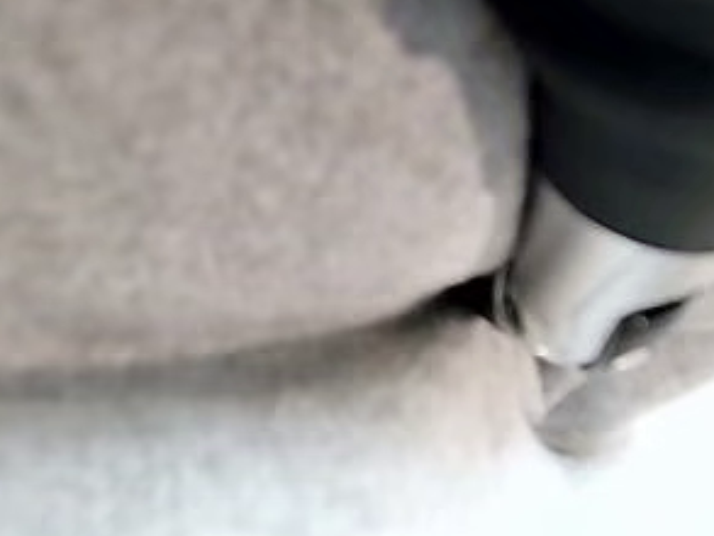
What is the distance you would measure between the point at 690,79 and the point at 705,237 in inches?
0.77

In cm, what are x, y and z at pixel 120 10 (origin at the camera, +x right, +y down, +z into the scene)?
(-2.0, -2.2, 6.1)

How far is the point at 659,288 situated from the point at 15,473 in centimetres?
6.8

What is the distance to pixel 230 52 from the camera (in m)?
0.066

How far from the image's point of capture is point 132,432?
0.080 m

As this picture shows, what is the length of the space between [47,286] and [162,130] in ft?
0.063

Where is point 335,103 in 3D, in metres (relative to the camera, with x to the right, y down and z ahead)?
(-0.002, -0.016, 0.071)

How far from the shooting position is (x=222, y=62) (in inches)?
2.59

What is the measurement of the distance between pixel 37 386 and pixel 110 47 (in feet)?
0.120

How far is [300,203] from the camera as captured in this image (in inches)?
2.96

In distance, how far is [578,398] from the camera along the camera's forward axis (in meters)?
0.117

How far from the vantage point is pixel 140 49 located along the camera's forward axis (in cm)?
6.3

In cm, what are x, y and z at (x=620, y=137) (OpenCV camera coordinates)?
(2.5, -1.3, 7.0)

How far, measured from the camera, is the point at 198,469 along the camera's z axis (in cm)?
8.1

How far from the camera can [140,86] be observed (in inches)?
2.55

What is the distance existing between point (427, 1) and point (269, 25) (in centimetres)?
1.5

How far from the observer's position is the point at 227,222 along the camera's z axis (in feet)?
0.244
